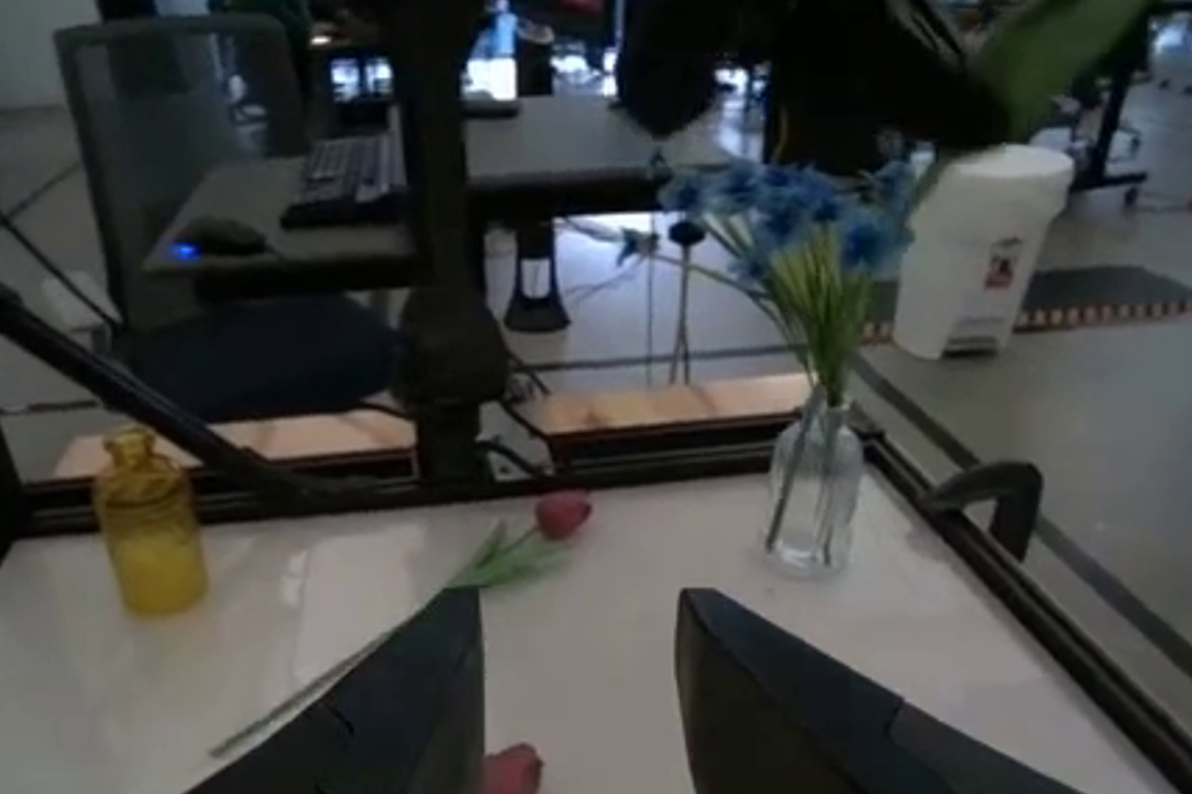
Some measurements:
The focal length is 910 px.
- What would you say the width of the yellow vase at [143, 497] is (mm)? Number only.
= 60
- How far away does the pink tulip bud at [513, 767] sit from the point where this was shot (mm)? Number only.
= 477
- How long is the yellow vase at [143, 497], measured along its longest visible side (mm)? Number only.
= 132
